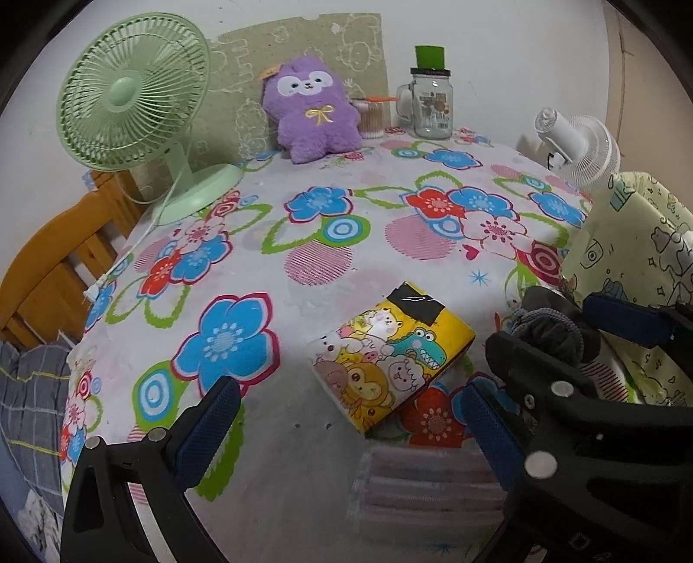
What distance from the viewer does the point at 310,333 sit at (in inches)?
6.43

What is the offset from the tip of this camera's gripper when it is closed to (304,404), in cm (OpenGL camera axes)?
(-2.4, -2.0, -0.3)

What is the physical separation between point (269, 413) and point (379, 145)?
421 millimetres

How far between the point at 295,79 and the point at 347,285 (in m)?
0.380

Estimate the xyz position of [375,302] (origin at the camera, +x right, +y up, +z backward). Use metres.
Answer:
(0.017, 0.000, -0.172)

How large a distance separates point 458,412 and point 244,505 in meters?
0.120

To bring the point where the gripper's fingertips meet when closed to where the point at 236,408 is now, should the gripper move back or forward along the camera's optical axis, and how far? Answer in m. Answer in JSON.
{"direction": "back", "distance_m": 0.028}

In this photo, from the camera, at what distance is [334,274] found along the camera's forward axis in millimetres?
194

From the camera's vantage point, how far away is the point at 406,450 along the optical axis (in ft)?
0.367

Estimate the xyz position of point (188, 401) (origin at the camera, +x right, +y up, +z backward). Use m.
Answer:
(-0.103, -0.063, -0.139)

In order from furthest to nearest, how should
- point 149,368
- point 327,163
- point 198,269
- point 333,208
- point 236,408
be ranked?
point 327,163 > point 333,208 > point 198,269 > point 149,368 > point 236,408

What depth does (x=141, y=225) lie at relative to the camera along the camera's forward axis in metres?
0.343

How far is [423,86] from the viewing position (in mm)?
329

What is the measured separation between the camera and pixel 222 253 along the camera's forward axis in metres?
0.235

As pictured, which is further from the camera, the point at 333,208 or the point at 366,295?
the point at 333,208

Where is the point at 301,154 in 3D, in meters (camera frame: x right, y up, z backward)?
(-0.072, 0.224, -0.355)

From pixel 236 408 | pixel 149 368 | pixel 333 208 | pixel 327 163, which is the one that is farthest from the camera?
pixel 327 163

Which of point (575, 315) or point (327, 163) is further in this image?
point (327, 163)

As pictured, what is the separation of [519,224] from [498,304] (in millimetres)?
114

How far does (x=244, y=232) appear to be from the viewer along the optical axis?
0.255 m

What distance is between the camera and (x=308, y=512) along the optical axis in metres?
0.096

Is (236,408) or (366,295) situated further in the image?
(366,295)

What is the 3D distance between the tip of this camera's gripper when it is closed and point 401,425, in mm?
38

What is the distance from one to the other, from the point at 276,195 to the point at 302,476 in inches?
11.61

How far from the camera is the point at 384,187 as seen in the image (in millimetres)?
277

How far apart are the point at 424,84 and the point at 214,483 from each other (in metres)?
0.553

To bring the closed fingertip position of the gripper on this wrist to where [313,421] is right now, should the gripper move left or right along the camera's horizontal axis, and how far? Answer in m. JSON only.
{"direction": "left", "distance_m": 0.018}
